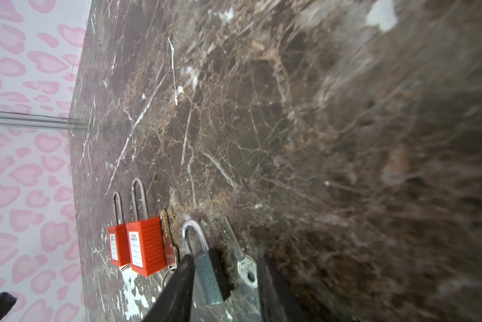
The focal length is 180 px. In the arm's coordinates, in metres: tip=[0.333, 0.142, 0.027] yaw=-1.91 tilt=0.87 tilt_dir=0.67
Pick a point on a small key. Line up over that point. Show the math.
Small key: at (244, 266)
Where the gripper would land: (243, 251)
Error right in the image ≈ 0.000 m
Error up in the image ≈ -0.009 m
Image right, in the arm's axes = (cos(yaw), sin(yaw)) = (cos(-1.91), sin(-1.91)) = (-0.333, -0.943)
Image up, in the arm's axes = (-sin(yaw), cos(yaw)) = (0.943, -0.333)
Move = error right × image right + error up × image up = 0.000 × (-0.333, -0.943) + (-0.009) × (0.943, -0.333) = (-0.008, 0.003) m
New position = tip + move = (0.333, 0.142) + (-0.008, 0.003) = (0.325, 0.145) m
Length of the move = √((-0.008)² + 0.003²) = 0.009 m
Lined up before the move (within 0.02 m)? 0.009 < 0.02, so yes
